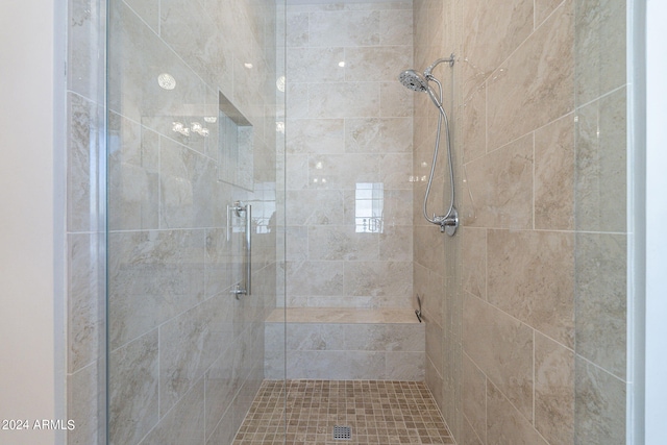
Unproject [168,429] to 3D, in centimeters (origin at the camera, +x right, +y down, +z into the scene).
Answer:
(-52, 65, 94)

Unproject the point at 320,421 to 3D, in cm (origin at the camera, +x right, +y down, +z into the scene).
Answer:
(-7, 108, 164)

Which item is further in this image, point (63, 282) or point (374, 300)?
point (374, 300)

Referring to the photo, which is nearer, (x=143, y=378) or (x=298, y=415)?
(x=143, y=378)

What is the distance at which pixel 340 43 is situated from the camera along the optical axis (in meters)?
2.49

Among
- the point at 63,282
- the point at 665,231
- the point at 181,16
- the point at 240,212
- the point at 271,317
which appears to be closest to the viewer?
the point at 665,231

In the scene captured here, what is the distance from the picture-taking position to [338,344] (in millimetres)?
2129

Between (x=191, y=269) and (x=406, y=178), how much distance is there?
6.16ft

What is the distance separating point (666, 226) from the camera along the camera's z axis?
20.7 inches

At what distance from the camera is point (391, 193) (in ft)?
8.21

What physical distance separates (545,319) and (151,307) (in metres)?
1.09

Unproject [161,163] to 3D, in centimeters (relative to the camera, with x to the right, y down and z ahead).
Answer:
(-52, -18, 91)

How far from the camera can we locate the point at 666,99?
1.72 feet

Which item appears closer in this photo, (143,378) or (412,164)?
(143,378)

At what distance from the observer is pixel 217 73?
4.00ft

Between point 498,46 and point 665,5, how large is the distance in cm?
59

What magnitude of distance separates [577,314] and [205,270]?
44.7 inches

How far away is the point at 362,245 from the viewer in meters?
2.51

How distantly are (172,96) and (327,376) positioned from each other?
1.94 meters

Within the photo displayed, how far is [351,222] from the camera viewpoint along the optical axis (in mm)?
2504

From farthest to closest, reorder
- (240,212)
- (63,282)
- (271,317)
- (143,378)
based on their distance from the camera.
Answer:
(271,317), (240,212), (143,378), (63,282)

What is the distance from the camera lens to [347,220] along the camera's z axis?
251 centimetres

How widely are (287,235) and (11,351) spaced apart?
6.33 ft
